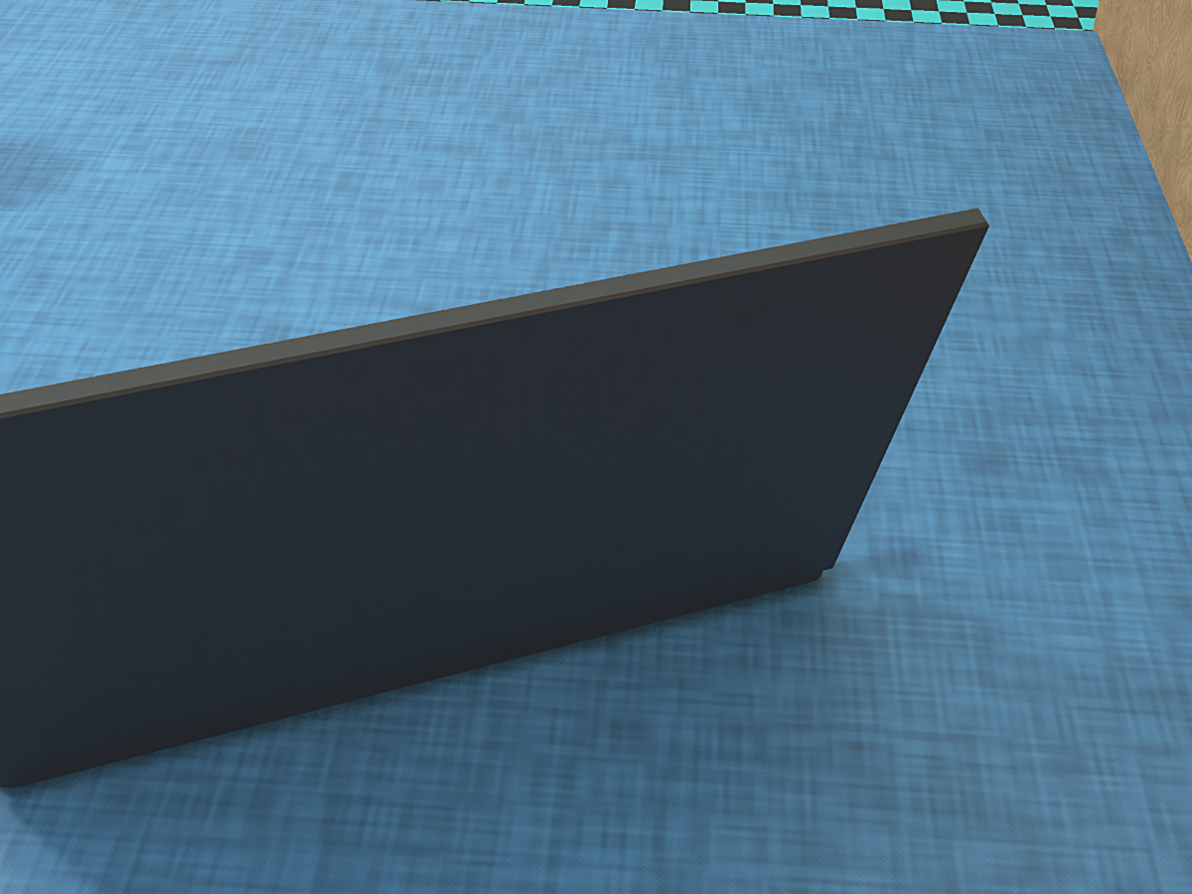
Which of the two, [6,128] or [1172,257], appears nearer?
[1172,257]

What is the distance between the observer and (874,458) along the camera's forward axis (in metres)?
0.605

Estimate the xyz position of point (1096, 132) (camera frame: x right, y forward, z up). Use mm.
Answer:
(311, 996, 195)

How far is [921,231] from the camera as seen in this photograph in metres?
0.498

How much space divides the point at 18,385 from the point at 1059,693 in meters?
0.499

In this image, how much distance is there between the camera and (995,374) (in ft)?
2.608

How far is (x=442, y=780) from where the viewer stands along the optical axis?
59.1 cm

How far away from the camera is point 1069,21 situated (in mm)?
3178

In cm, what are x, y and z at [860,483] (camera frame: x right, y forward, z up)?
(10.2, 61.8, -1.4)

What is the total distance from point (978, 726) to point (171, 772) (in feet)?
1.001

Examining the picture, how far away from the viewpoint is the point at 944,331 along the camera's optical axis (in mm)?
824

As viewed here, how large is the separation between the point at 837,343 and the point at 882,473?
216mm

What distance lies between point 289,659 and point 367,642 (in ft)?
0.094

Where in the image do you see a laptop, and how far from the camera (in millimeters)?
[445, 488], 520 millimeters

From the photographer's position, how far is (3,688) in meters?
0.527

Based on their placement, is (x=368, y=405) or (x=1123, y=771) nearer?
(x=368, y=405)

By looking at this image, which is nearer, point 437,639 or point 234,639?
point 234,639

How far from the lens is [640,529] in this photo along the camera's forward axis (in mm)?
588
